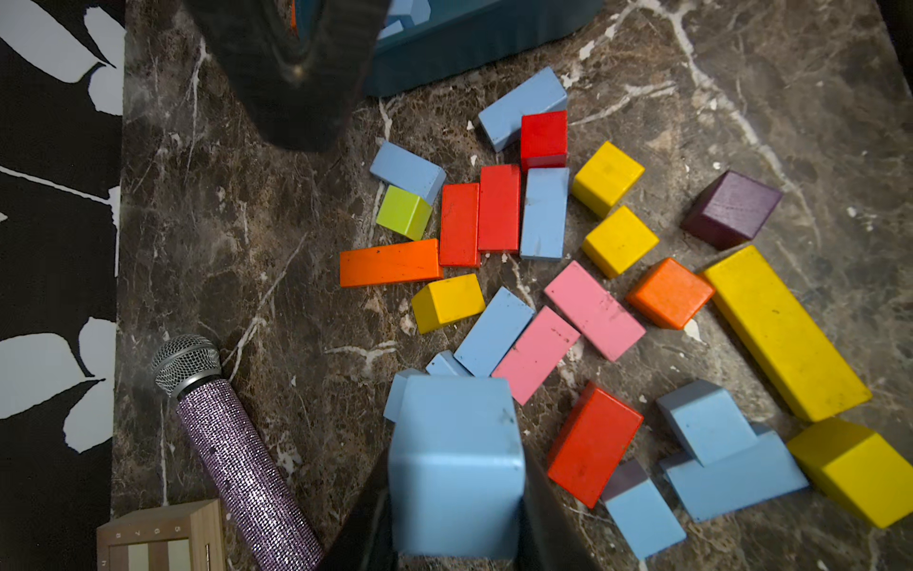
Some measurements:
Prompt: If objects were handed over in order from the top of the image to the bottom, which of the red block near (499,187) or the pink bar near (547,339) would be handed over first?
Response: the red block

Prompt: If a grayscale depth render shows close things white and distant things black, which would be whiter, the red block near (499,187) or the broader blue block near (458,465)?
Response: the broader blue block

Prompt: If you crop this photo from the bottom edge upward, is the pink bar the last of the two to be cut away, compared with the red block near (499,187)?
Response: no

